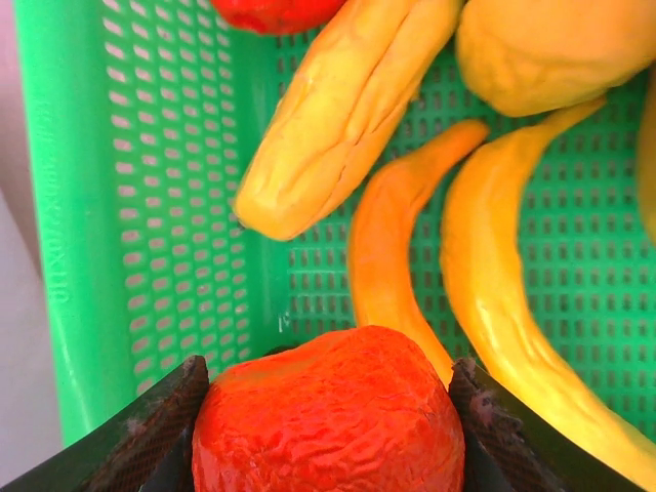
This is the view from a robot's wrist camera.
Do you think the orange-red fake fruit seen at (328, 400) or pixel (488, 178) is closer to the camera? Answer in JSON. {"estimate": "orange-red fake fruit seen at (328, 400)"}
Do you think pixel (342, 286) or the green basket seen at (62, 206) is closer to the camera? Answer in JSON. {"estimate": "green basket seen at (62, 206)"}
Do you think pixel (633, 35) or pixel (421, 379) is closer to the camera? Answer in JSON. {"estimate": "pixel (421, 379)"}
